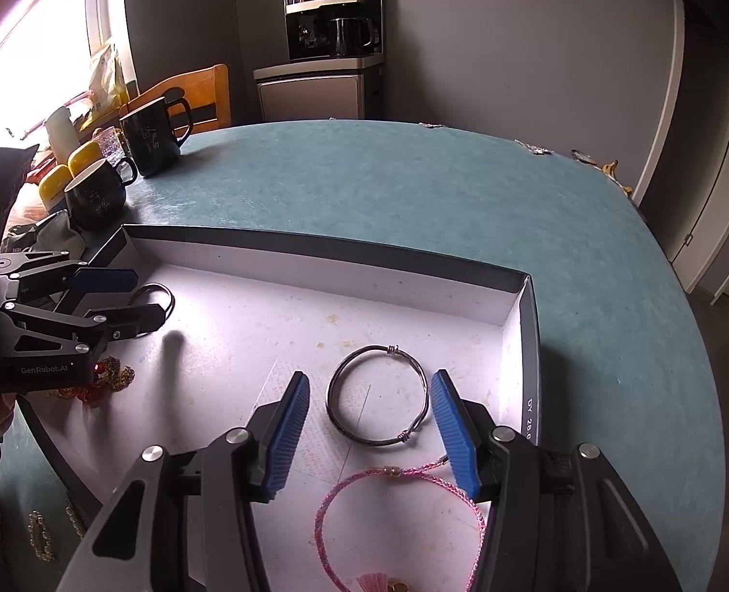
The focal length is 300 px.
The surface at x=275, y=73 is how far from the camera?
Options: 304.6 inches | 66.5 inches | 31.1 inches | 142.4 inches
31.1 inches
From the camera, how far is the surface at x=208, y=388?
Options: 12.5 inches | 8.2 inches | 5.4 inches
5.4 inches
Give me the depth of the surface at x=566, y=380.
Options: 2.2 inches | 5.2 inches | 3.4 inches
5.2 inches
